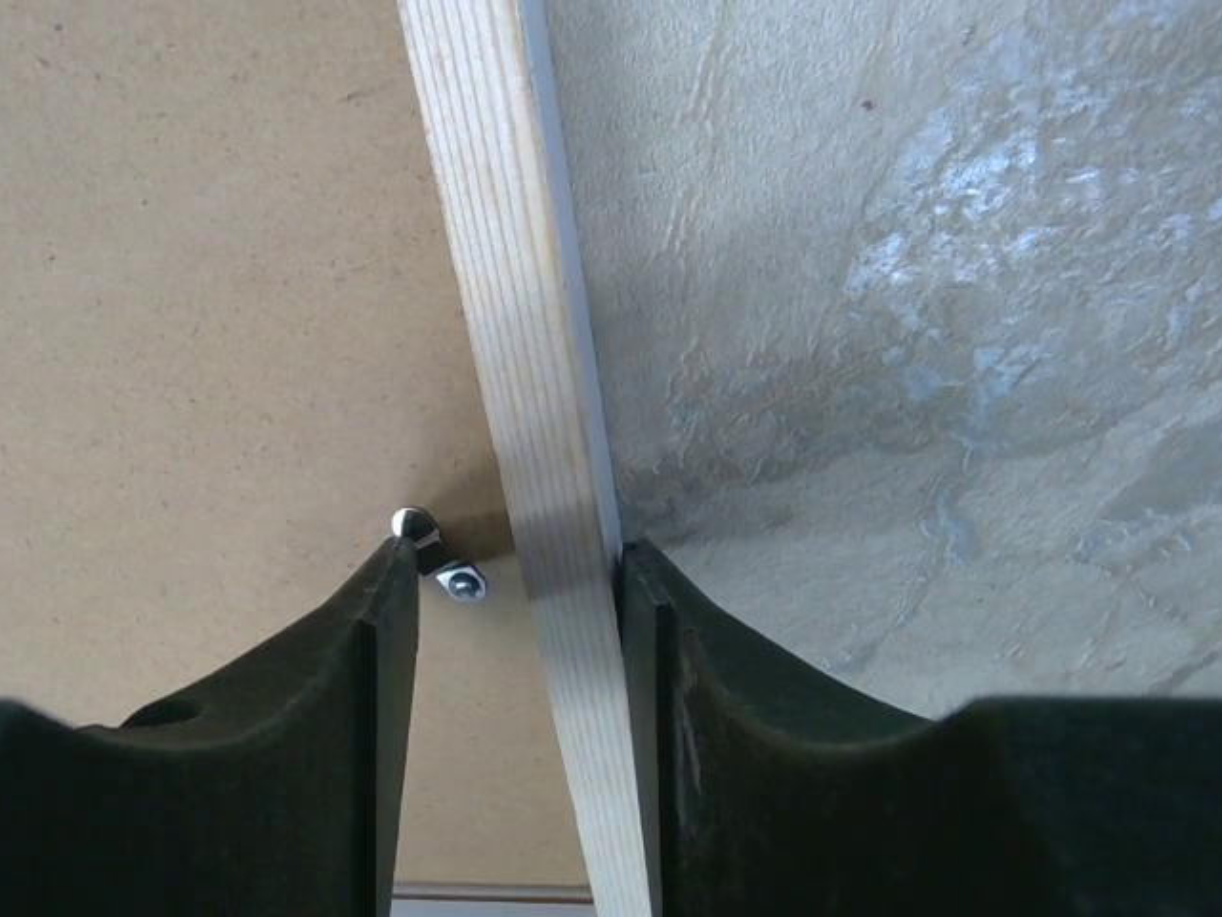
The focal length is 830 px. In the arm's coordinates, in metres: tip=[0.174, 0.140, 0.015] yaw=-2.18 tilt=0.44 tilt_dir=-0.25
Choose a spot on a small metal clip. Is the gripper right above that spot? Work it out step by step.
Small metal clip: at (442, 564)
Going straight down, the gripper lands at: (522, 557)
Gap right in the image ~ -0.017 m
Gap up in the image ~ -0.008 m
Image right, in the arm's axes = (cos(yaw), sin(yaw)) = (cos(-2.18), sin(-2.18)) = (-0.572, -0.820)
Image up, in the arm's axes = (-sin(yaw), cos(yaw)) = (0.820, -0.572)
Move = gap right * image right + gap up * image up = -0.017 * (-0.572, -0.820) + (-0.008) * (0.820, -0.572) = (0.003, 0.019) m
Target = tip + move = (0.174, 0.140) + (0.003, 0.019) = (0.177, 0.159) m
Distance to move = sqrt(0.003**2 + 0.019**2) = 0.019 m
Lined up (within 0.02 m)? 0.019 < 0.02, so yes
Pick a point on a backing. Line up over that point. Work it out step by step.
Backing: at (50, 287)
Going straight down, the gripper lands at: (522, 557)
Gap right in the image ~ -0.083 m
Gap up in the image ~ 0.046 m
Image right, in the arm's axes = (cos(yaw), sin(yaw)) = (cos(-2.18), sin(-2.18)) = (-0.572, -0.820)
Image up, in the arm's axes = (-sin(yaw), cos(yaw)) = (0.820, -0.572)
Move = gap right * image right + gap up * image up = -0.083 * (-0.572, -0.820) + 0.046 * (0.820, -0.572) = (0.085, 0.042) m
Target = tip + move = (0.174, 0.140) + (0.085, 0.042) = (0.259, 0.182) m
Distance to move = sqrt(0.085**2 + 0.042**2) = 0.095 m
Lined up before the move (within 0.02 m)? 0.095 >= 0.02, so no
